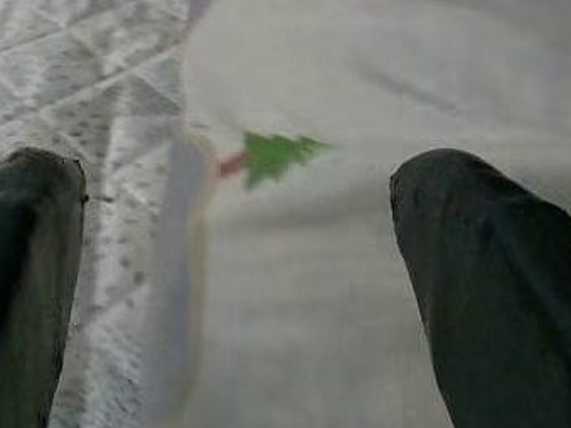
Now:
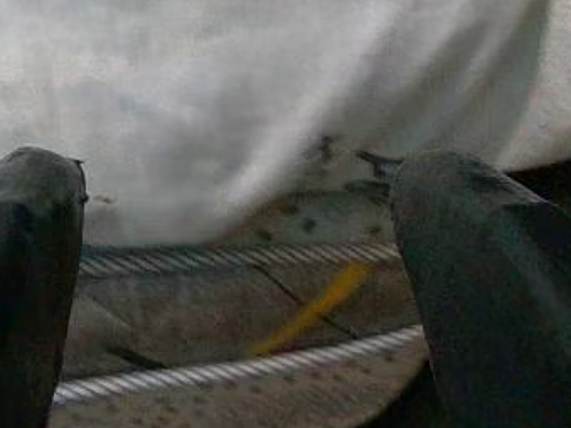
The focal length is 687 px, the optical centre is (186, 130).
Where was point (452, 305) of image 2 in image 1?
on the gripper
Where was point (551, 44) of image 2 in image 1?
out of view
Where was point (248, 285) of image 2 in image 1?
out of view
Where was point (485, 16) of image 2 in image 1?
out of view
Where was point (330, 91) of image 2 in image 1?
out of view
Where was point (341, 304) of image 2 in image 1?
out of view
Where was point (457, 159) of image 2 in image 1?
on the gripper
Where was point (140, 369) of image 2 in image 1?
out of view
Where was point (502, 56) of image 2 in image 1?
out of view
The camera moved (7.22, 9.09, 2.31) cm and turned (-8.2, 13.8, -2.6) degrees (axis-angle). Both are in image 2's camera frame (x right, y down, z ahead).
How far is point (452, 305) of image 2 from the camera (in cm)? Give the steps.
Match in image 1: it moves with the camera, so can't triangulate
Estimated depth ≈ 8.5 cm
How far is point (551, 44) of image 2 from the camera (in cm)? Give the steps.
Match in image 1: out of view, so can't triangulate
Estimated depth ≈ 25.1 cm
